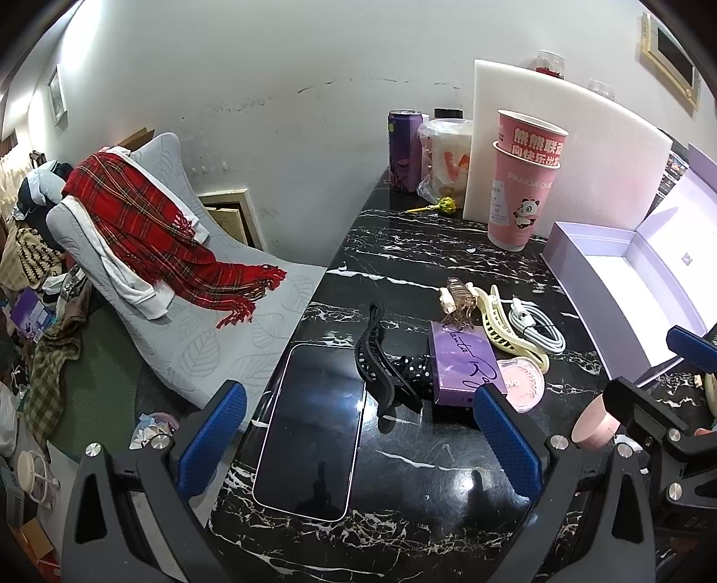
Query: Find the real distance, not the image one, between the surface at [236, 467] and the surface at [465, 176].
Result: It's about 45 centimeters.
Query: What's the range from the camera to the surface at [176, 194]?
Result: Around 60 centimeters.
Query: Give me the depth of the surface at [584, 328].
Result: Approximately 23 centimeters.
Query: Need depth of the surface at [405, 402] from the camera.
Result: 21 centimeters.
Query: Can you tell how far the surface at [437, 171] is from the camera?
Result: I'd say 37 centimeters.
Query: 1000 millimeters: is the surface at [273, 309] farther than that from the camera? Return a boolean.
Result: False
